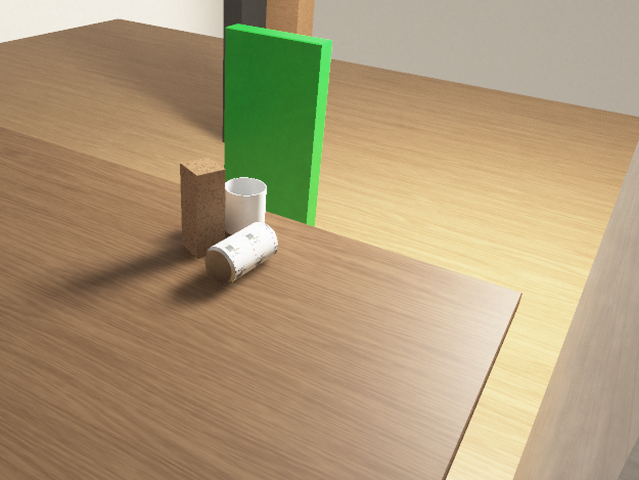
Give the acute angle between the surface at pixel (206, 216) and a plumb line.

0°

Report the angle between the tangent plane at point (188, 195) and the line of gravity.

0°

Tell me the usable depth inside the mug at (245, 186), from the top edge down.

8.2 cm

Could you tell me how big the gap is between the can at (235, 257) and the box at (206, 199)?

2.6 cm

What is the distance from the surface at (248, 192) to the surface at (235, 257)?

23.5 cm

